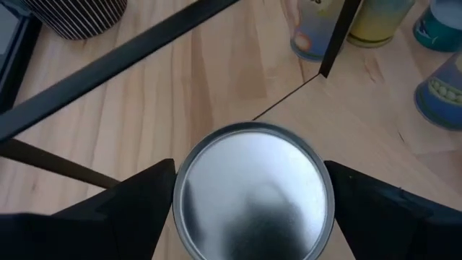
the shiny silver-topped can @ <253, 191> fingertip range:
1.6 centimeters
